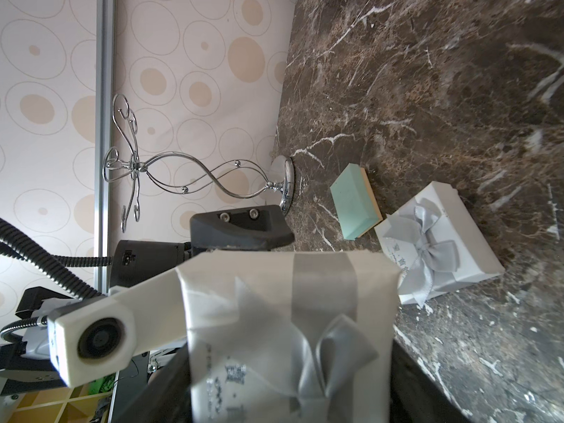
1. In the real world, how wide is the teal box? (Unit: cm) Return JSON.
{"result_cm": 5.3}
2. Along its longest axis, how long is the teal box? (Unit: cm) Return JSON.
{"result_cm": 8.2}
